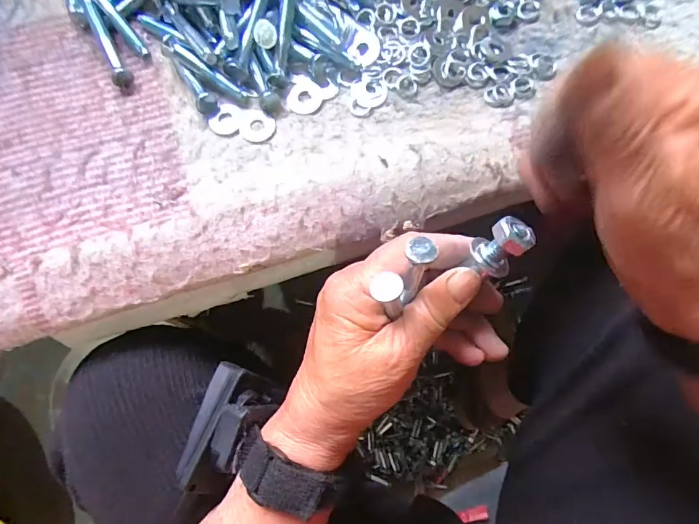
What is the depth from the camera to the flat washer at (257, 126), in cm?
24.8
